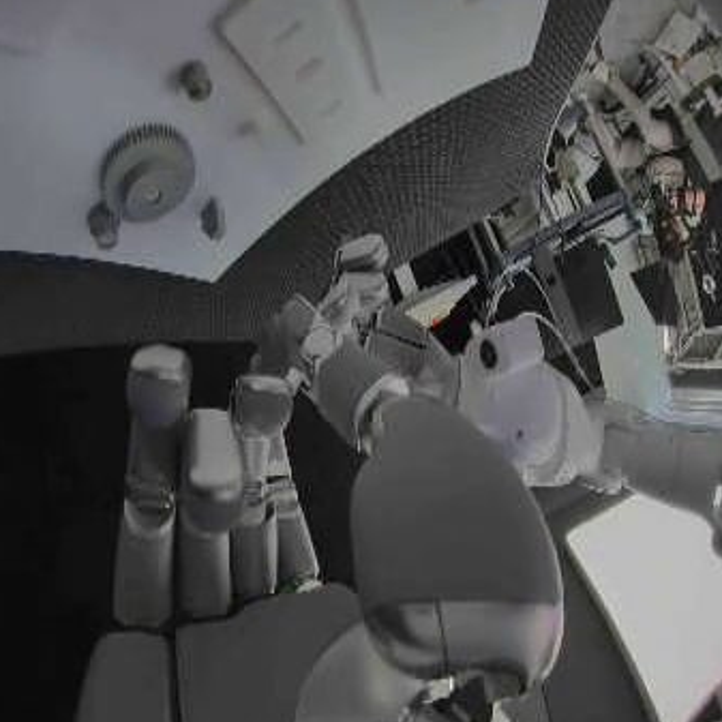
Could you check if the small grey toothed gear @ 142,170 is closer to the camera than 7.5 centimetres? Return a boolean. false
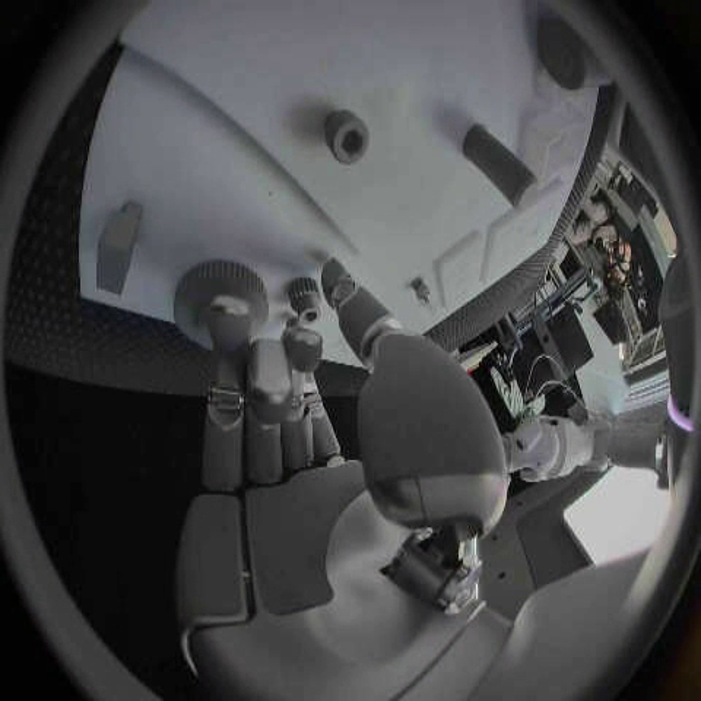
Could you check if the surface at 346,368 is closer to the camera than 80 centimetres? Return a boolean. true
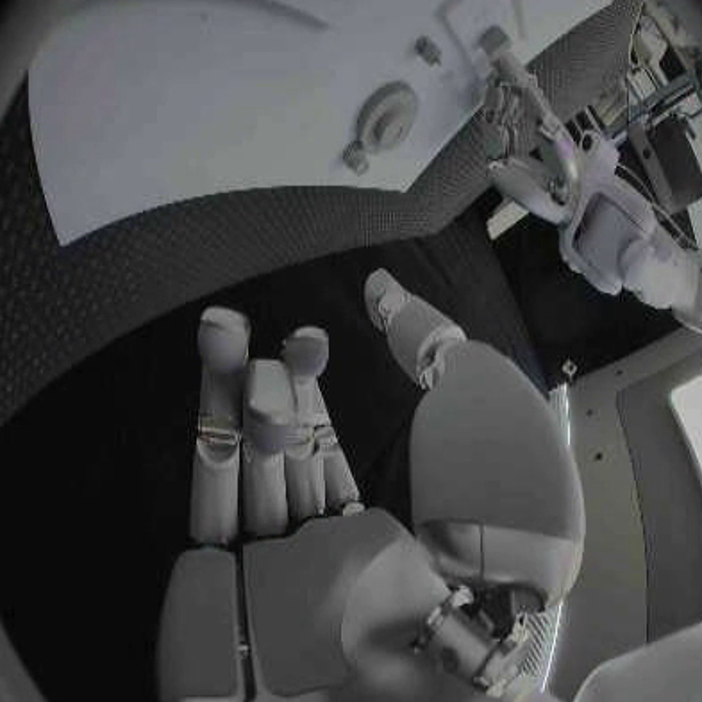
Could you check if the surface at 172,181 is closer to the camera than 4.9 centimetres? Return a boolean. false
